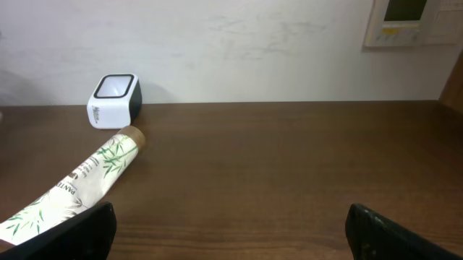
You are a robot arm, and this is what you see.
<question>Can you estimate how wide the scanner actually is?</question>
<answer>Edge to edge, the scanner spans 11.5 centimetres.</answer>
<question>At what distance from the camera does the tube appear?</question>
<answer>From the viewpoint of this photo, the tube is 29.0 centimetres away.</answer>
<question>Tell me the distance between the camera and the scanner.</question>
<answer>Measured from the camera, the scanner is 49.3 centimetres away.</answer>
